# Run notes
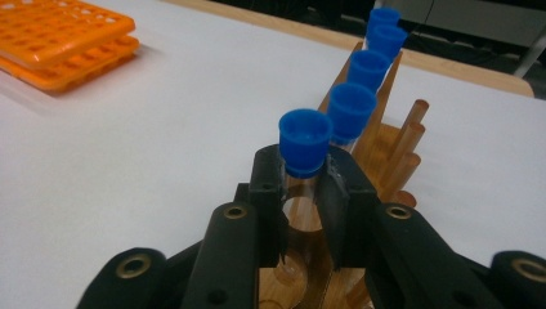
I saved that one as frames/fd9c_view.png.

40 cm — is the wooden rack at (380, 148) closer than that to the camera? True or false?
True.

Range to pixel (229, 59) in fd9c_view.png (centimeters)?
36 cm or so.

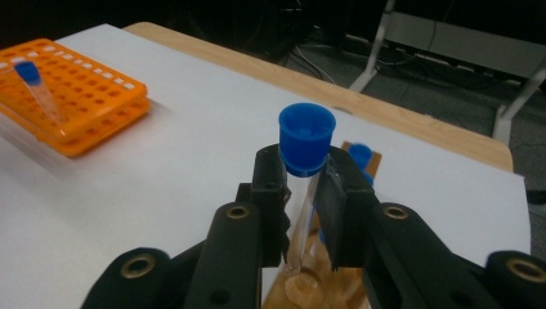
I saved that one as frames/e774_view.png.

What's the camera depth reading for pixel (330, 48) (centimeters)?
It's about 197 cm away.

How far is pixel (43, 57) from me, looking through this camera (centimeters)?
41 cm, roughly.

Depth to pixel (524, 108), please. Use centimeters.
Around 154 cm.

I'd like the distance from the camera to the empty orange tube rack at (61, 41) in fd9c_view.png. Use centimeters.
I'd estimate 29 cm.

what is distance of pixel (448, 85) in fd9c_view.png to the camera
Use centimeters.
Estimated at 34 cm.

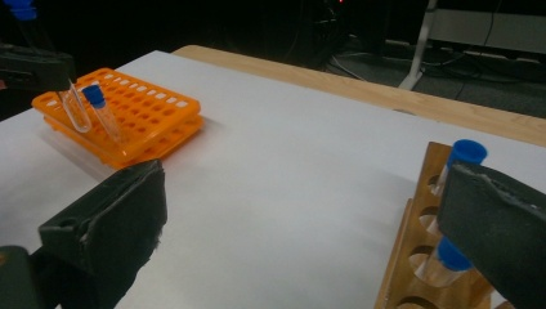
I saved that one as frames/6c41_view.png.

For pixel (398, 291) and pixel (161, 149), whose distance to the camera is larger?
Pixel (161, 149) is further away.

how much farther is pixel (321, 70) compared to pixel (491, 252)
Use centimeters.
174 cm, approximately.

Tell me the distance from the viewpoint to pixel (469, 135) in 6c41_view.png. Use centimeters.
34 cm from the camera.

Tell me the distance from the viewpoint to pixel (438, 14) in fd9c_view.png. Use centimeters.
138 cm, roughly.

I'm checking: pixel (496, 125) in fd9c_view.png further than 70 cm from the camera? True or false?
False.

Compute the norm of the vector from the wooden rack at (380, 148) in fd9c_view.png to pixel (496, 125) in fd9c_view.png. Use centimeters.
approx 15 cm

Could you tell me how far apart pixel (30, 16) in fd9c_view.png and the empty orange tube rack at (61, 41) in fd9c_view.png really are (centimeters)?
~9 cm

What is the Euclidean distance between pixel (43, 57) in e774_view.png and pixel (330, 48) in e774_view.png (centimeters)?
About 184 cm.

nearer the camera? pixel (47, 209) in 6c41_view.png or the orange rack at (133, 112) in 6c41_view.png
pixel (47, 209) in 6c41_view.png

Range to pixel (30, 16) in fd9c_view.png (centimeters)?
I'd estimate 33 cm.

